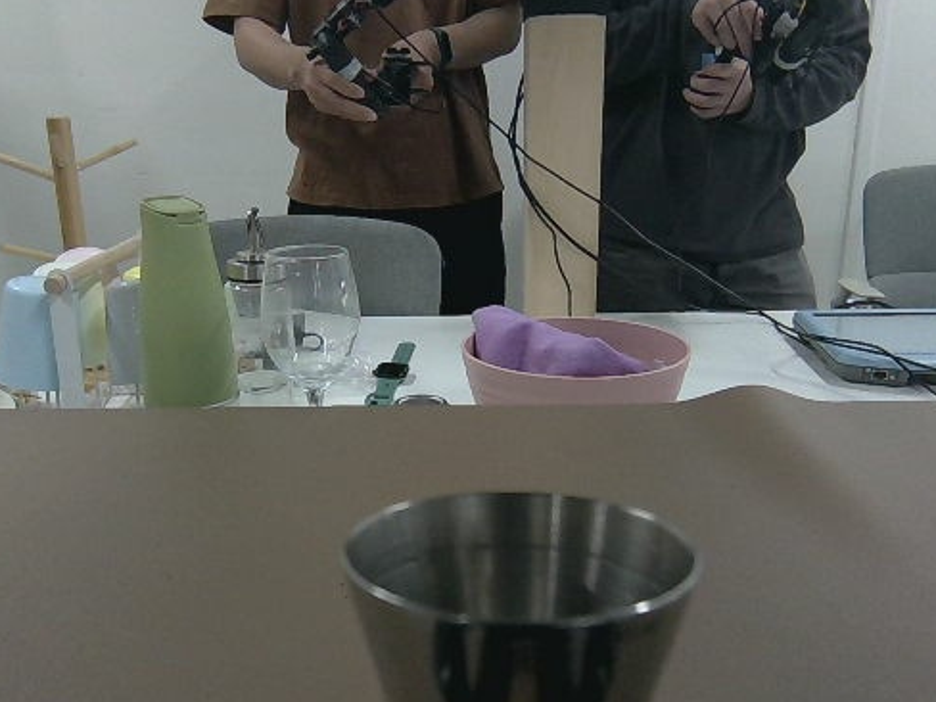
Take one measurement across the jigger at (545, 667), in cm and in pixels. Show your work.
True span ≈ 6.3 cm
Endpoints: (374, 667), (662, 667)
Apparent span = 662 - 374 = 288 px
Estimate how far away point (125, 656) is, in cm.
34.2
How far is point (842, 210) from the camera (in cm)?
245.9
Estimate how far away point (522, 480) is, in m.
0.489
